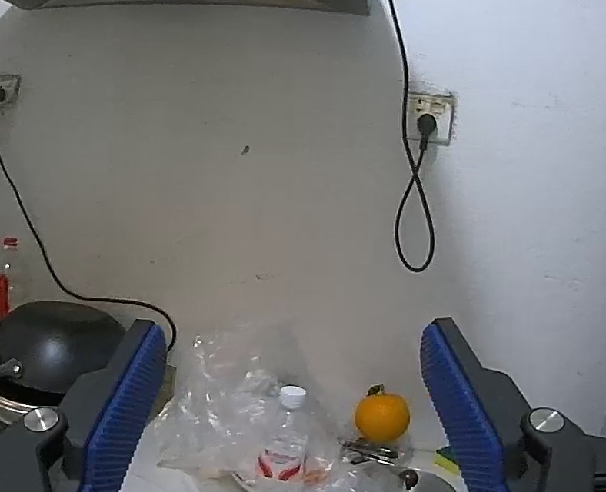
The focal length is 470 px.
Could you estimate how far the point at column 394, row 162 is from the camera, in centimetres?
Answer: 83.8 centimeters
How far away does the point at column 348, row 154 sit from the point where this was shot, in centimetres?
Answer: 85.2 centimeters
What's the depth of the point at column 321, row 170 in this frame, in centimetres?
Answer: 86.2 centimeters
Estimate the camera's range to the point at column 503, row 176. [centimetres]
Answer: 80.4 centimeters
